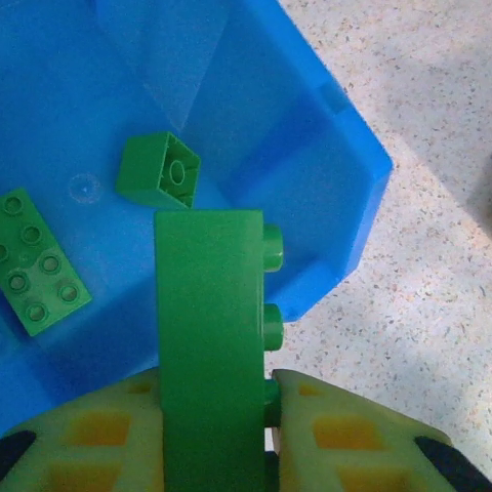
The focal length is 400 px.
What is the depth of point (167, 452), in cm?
7.0
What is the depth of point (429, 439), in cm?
6.1
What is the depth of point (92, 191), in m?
0.214
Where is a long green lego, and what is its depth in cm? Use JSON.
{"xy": [213, 255], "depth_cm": 6.9}
